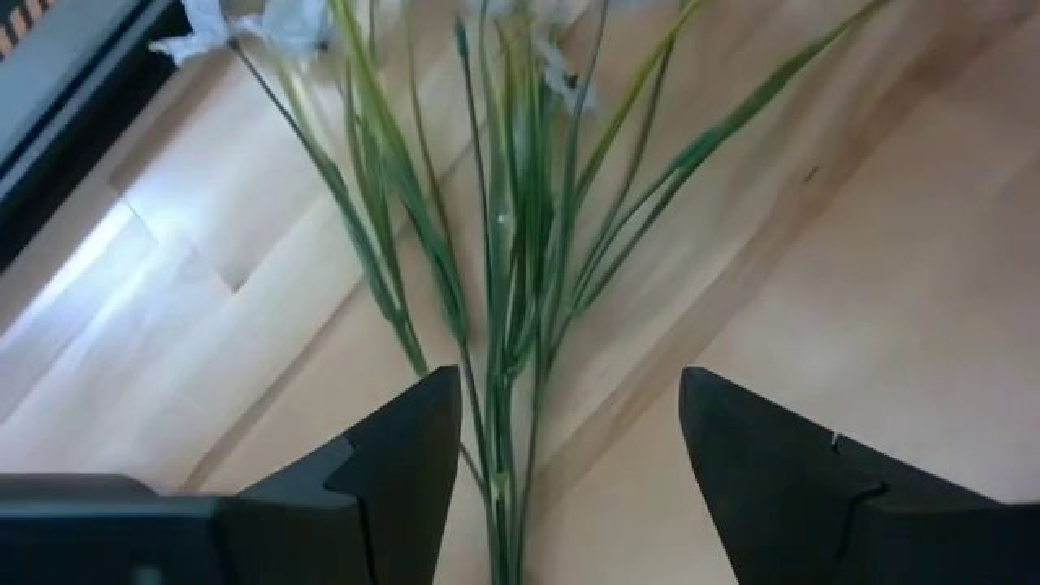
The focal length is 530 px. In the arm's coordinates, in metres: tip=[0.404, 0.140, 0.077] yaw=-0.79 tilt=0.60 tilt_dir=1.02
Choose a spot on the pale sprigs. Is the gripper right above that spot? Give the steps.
Pale sprigs: pixel (506, 212)
Going straight down, the gripper lands at: (589, 401)
Error right in the picture ≈ -0.027 m
Error up in the picture ≈ 0.065 m
Picture right, in the arm's axes = (cos(yaw), sin(yaw)) = (cos(-0.79), sin(-0.79)) = (0.704, -0.710)
Picture up, in the arm's axes = (-sin(yaw), cos(yaw)) = (0.710, 0.704)
Move = error right × picture right + error up × picture up = -0.027 × (0.704, -0.710) + 0.065 × (0.710, 0.704) = (0.027, 0.065) m
Goal = tip + move = (0.404, 0.140) + (0.027, 0.065) = (0.431, 0.205) m
Distance to move = √(0.027² + 0.065²) = 0.070 m
Lined up (within 0.02 m)? 0.070 ≥ 0.02, so no
